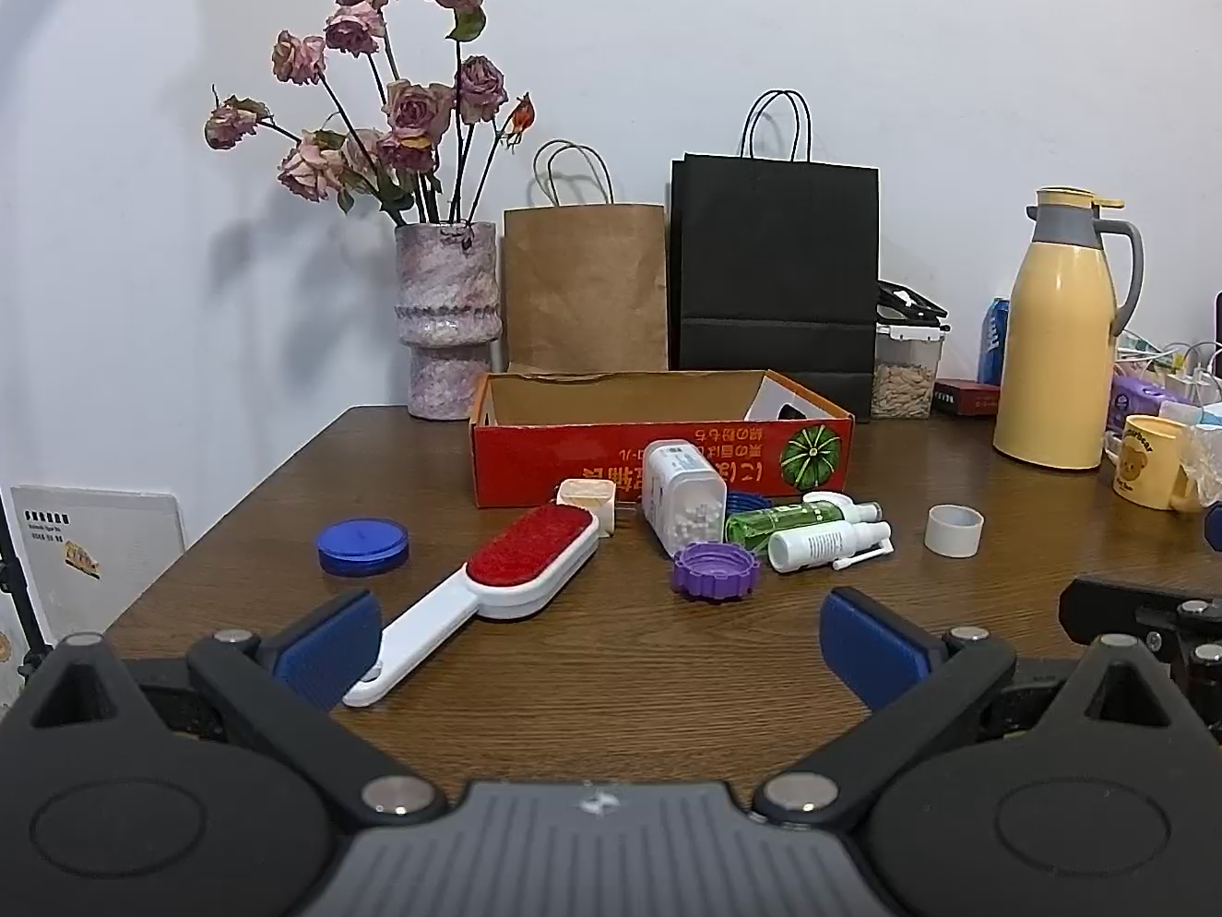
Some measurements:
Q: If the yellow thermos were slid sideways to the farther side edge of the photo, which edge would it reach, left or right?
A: left
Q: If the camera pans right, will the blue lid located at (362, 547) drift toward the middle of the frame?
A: no
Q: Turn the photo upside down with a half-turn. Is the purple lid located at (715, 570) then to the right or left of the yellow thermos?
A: right
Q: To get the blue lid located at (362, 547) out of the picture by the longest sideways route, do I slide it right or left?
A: right
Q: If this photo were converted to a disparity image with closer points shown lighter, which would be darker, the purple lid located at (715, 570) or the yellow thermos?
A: the yellow thermos
